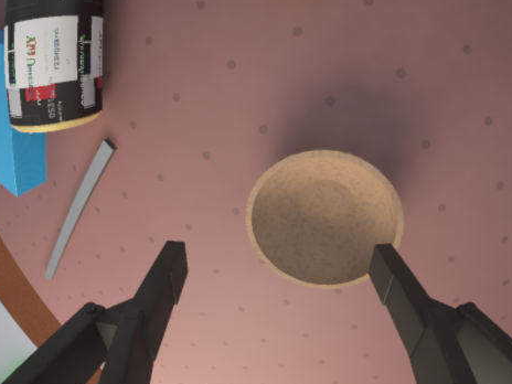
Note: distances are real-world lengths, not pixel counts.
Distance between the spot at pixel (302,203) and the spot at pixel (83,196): 7 in
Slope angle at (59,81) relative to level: 58 deg
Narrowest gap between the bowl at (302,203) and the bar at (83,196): 4 in
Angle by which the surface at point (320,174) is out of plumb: 60 deg
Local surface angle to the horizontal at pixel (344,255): 44 deg
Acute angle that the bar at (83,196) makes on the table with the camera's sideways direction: 47 deg
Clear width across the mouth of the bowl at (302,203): 3 in
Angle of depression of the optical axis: 61 deg
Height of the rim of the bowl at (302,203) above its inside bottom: 1 in
